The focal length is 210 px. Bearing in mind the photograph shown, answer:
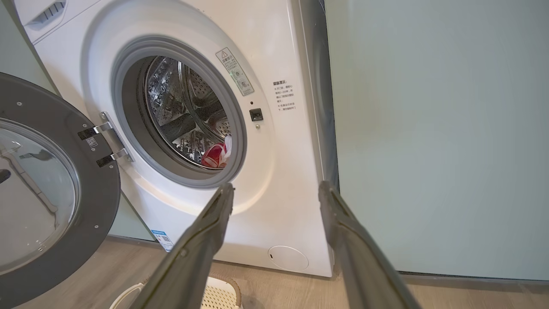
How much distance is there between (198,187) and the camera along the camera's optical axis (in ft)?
1.797

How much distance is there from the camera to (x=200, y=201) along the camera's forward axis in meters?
0.565

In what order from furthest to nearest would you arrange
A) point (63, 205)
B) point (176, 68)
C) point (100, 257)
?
point (100, 257) > point (176, 68) > point (63, 205)

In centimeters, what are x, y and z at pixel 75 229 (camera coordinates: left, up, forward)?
(45.9, -17.3, 45.9)

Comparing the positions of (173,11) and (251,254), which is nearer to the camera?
(173,11)

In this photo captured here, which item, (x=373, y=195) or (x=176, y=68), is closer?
(x=373, y=195)

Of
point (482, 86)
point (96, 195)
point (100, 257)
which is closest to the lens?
point (482, 86)

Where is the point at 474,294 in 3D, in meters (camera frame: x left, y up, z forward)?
(-0.476, -0.334, 0.466)

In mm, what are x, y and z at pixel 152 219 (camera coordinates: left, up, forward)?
(399, -215, 673)

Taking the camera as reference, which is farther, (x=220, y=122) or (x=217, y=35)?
(x=220, y=122)

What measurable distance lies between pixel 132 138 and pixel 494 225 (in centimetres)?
78.6

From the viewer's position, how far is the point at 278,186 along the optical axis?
0.438 m

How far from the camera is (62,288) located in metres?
0.765

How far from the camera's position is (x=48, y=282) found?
0.421 meters

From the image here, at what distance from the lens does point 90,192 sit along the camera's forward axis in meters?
0.478

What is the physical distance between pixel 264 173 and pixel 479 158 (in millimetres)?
365

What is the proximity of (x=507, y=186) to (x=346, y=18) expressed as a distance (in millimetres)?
364

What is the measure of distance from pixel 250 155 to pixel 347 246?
0.380 meters

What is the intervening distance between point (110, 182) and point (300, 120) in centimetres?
50.7

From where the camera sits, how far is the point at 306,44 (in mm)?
296

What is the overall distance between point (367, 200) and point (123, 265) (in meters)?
0.953

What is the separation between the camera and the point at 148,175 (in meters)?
0.576

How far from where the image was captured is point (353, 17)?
0.266 m
